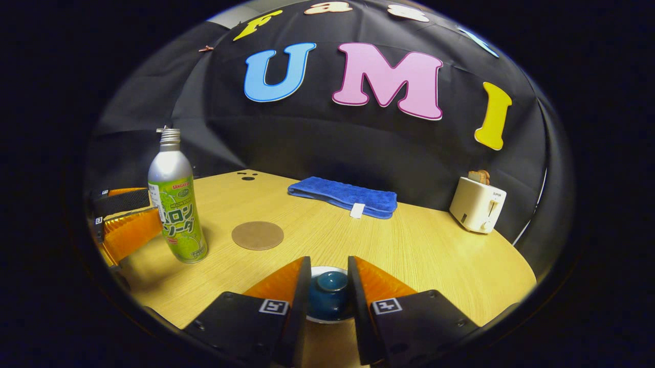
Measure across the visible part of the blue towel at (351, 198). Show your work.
Actual size ~ 36.4 cm
Edges: (289, 186), (396, 207)
Apparent size = sqrt((396 - 289)**2 + (207 - 186)**2) = 109 px
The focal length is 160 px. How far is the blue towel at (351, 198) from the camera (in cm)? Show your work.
Distance from the camera = focal length * actual size / apparent size = 160 * 36.4 / 109 = 53.4 cm
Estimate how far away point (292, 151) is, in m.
0.654
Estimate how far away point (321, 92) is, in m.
0.500
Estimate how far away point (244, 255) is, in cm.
21.4
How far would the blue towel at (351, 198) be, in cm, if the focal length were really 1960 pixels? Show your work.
Distance from the camera = focal length * actual size / apparent size = 1960 * 36.4 / 109 = 654.5 cm
